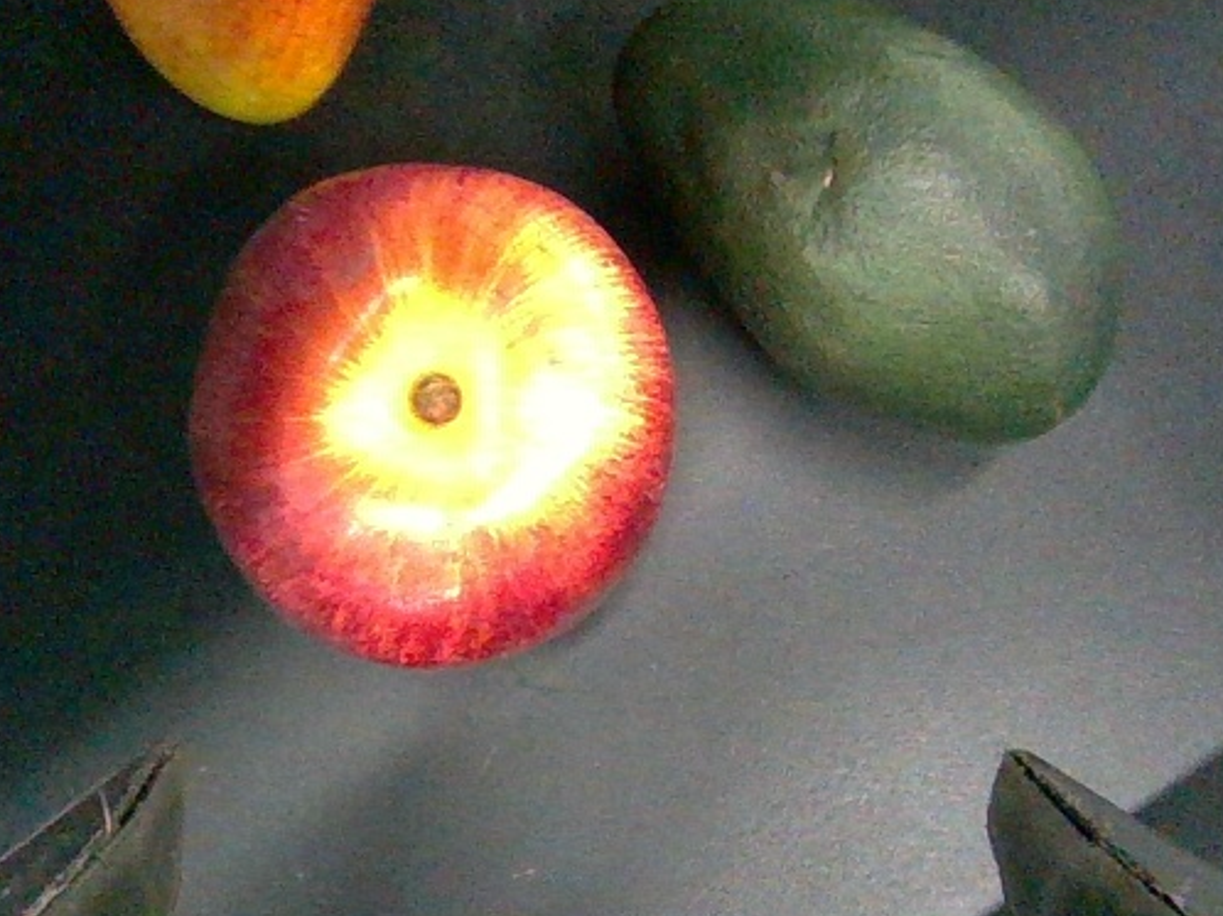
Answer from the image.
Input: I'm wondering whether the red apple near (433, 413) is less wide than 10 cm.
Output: yes
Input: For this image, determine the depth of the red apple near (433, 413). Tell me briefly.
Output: From the viewpoint of this photo, the red apple near (433, 413) is 0.131 m away.
